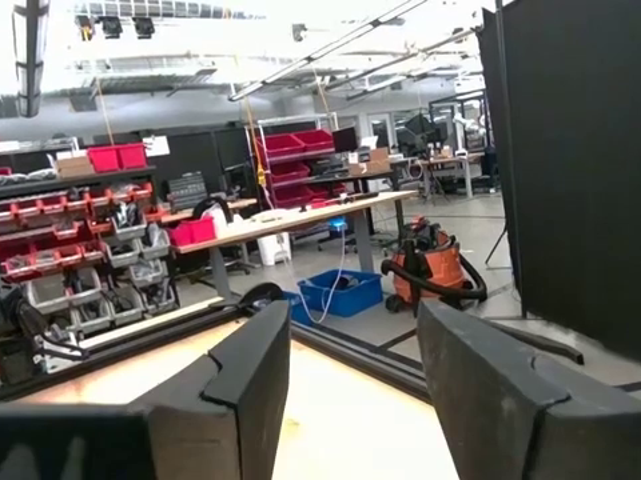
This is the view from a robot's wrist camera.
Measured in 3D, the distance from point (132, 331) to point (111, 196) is 153 cm.
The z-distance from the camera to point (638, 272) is 168 cm.
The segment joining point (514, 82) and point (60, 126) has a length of 446 cm.
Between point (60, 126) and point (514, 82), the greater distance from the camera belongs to point (60, 126).
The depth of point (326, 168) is 374 cm.
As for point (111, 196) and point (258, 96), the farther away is point (258, 96).
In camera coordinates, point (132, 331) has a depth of 76 cm.
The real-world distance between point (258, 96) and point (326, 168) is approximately 197 cm.
